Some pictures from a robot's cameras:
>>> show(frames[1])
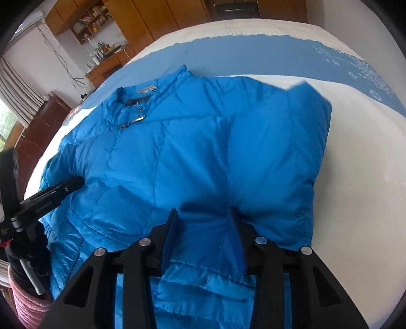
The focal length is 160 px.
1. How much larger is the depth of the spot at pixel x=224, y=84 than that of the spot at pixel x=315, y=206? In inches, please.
2.8
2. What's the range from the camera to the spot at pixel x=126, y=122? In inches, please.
8.0
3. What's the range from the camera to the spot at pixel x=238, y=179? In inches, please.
4.7
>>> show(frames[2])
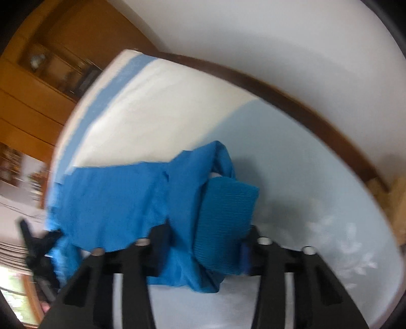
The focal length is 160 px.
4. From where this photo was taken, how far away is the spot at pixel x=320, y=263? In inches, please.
1.9
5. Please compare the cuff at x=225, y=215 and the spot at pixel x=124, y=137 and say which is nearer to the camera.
cuff at x=225, y=215
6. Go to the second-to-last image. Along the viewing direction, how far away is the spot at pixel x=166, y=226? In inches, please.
3.6
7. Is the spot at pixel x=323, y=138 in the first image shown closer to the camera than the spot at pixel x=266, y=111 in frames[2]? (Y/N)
Y
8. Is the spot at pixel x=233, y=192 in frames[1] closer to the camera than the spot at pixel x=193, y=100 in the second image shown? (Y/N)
Y
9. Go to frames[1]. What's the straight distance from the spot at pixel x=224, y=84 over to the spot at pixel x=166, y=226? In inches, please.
6.8
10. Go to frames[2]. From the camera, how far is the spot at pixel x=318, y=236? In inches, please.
3.4
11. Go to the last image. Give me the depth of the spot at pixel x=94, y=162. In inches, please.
8.8
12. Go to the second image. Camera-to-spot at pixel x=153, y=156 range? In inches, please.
6.0
